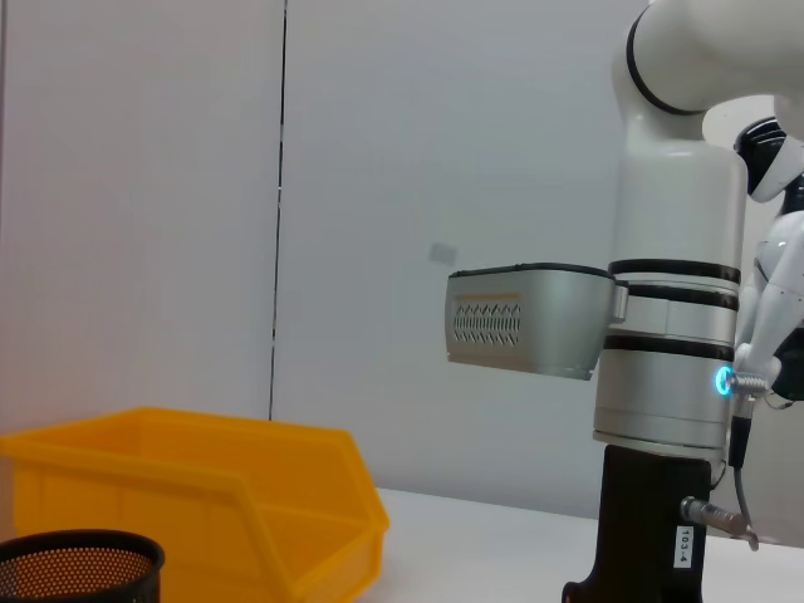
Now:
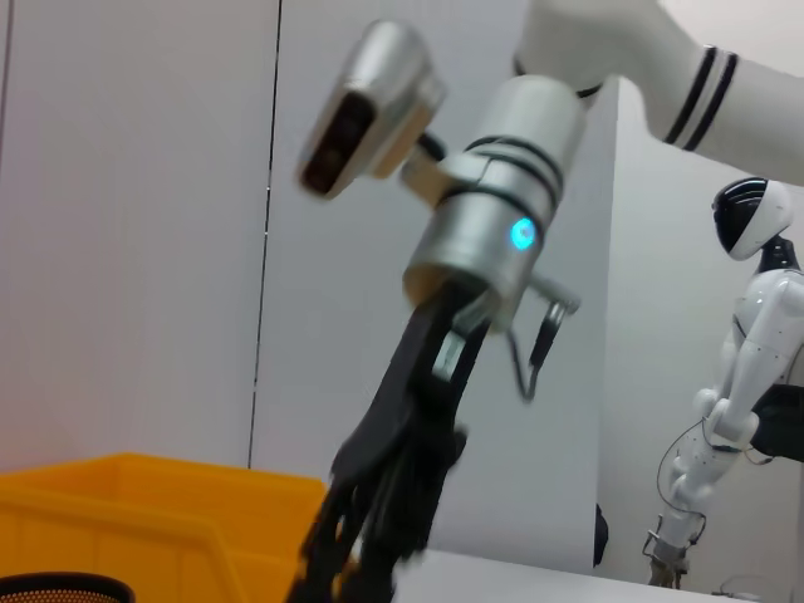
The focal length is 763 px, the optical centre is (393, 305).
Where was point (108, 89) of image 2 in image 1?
[112, 27]
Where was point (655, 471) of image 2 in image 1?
hidden
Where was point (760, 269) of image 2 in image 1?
[783, 211]
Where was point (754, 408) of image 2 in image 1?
[776, 353]
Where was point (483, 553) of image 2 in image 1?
[509, 501]
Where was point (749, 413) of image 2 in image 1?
[771, 358]
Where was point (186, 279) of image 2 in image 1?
[200, 229]
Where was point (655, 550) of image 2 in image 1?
hidden
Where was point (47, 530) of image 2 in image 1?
[69, 486]
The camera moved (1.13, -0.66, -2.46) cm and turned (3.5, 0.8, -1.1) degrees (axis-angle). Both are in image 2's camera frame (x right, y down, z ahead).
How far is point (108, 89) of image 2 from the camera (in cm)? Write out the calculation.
Same point in image 1: (112, 27)
Lens distortion: small
Corrected for the turn = (112, 27) rotated by (-3.5, -0.8, 1.1) degrees = (111, 72)
Parallax in y = 72 − 89 = -17 px
Pixels from centre = 72 − 305 = -233 px
Depth = (focal length × move down − pixels from centre × move ahead) ÷ parallax = (763 × (-0.66) − (-233) × (-2.46)) ÷ (-17) = (-503.58 − 573.18) ÷ (-17) = -1076.76 ÷ (-17) = 63.3 cm
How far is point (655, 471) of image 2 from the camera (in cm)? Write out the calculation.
Same point in image 1: hidden, so can't triangulate
Depth by eye ≈ 231.0 cm
